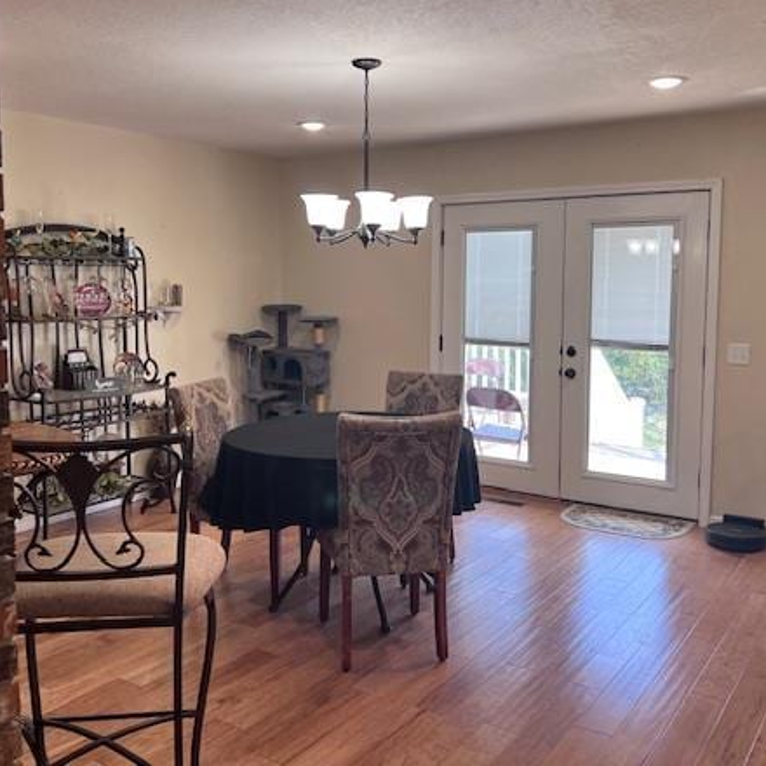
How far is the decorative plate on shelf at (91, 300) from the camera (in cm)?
475.0
